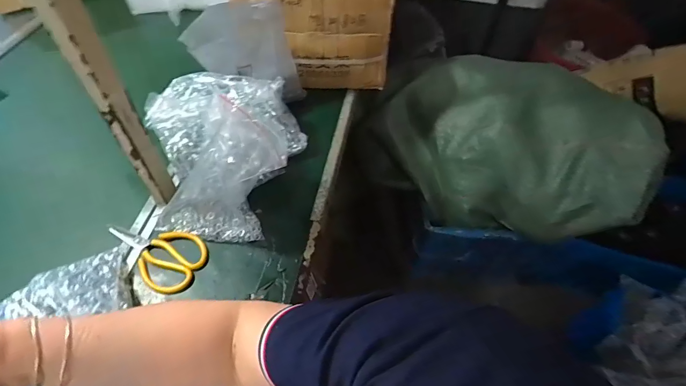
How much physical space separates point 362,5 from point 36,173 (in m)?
0.731

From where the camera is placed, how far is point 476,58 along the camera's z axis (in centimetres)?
105.2

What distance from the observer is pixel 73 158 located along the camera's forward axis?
765mm

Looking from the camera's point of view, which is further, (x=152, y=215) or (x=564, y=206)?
(x=564, y=206)

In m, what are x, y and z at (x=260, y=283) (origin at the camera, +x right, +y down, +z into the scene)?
(-0.134, 0.146, 0.601)

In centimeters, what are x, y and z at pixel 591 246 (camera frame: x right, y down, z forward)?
(73.0, 15.8, 115.4)

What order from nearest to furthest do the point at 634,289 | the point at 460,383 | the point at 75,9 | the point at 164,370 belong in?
the point at 460,383
the point at 164,370
the point at 75,9
the point at 634,289

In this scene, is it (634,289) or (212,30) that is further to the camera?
(634,289)

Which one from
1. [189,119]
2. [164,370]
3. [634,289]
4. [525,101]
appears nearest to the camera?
[164,370]

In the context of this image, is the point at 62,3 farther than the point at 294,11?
No

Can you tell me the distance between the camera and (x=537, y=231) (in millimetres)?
1116

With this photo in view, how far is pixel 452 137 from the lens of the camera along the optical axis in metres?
1.057

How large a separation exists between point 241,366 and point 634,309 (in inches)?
49.73

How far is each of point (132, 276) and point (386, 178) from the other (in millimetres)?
859

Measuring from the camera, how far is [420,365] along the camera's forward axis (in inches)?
9.19

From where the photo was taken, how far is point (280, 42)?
2.371 ft

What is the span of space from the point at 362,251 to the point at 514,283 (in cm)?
52.2

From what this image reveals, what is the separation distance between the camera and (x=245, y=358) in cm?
35.4

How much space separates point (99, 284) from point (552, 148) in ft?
3.219

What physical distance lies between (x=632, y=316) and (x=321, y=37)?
1217 mm

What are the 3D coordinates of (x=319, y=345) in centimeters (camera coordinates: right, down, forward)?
(-1.9, 11.8, 29.3)

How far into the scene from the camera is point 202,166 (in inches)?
24.09

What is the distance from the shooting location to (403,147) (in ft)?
3.789
